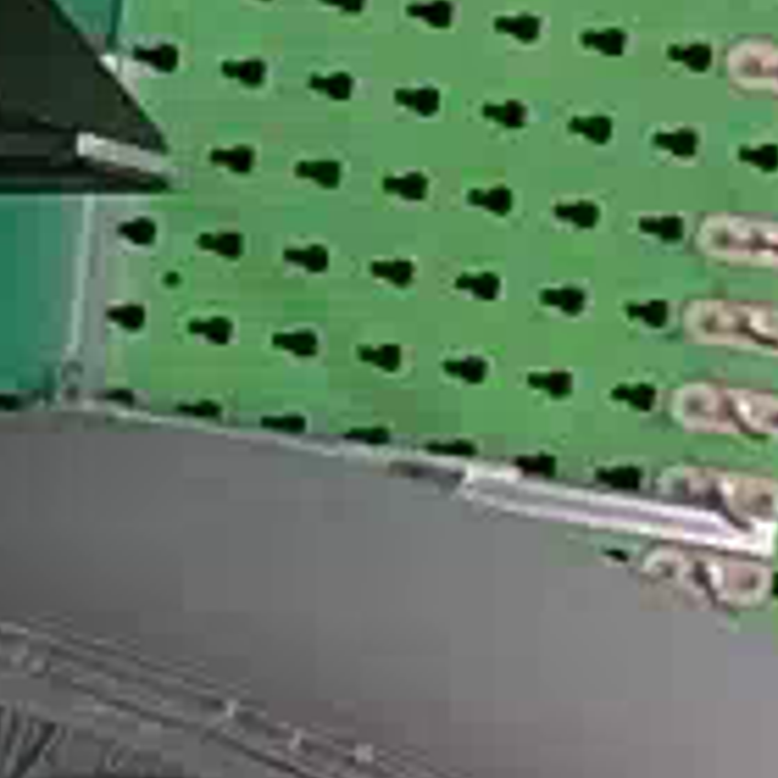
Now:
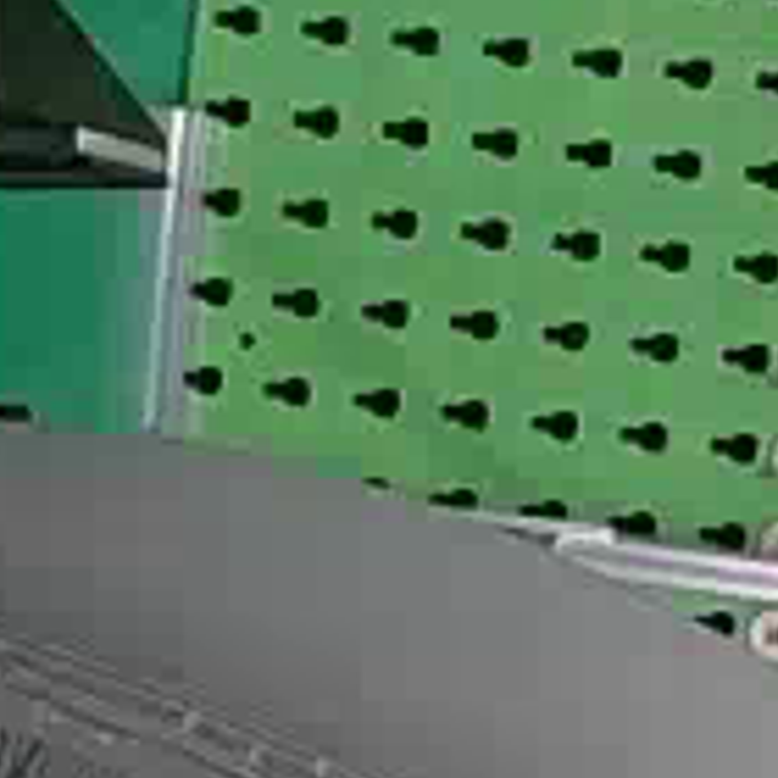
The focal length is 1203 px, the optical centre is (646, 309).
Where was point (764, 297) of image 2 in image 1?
[666, 256]
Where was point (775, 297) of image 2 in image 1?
[676, 256]
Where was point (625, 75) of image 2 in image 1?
[543, 41]
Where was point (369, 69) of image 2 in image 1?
[296, 23]
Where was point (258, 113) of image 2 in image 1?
[186, 61]
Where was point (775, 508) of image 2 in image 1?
[668, 452]
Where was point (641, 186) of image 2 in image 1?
[555, 146]
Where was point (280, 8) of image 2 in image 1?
out of view
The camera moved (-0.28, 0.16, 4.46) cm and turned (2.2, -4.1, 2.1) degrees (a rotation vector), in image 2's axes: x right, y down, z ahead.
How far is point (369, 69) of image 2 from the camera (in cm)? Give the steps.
Match in image 1: (296, 23)
Lens distortion: small
Without the rotation = (296, 23) rotated by (-2.2, 4.1, -2.1) degrees = (381, 87)
Disparity in y = 87 - 69 = 18 px
Pixels from centre = 87 - 309 = -222 px
Depth = (focal length * move down - pixels from centre * move ahead) / disparity = (1203 * 0.16 - (-222) * 4.46) / 18 = (192.48 - (-990.12)) / 18 = 1182.6 / 18 = 65.7 cm
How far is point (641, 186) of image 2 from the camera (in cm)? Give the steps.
Match in image 1: (555, 146)
Lens distortion: small
Without the rotation = (555, 146) rotated by (-2.2, 4.1, -2.1) degrees = (636, 195)
Disparity in y = 195 - 186 = 9 px, too small to triangulate
Estimated depth: about 65.0 cm
